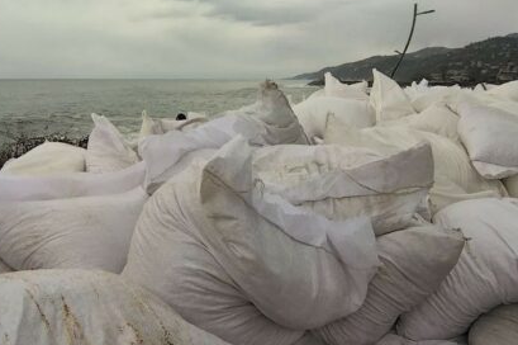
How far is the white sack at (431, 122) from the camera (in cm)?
278.1
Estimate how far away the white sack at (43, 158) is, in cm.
229.3
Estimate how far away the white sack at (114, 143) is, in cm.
228.9
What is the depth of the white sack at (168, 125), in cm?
247.9
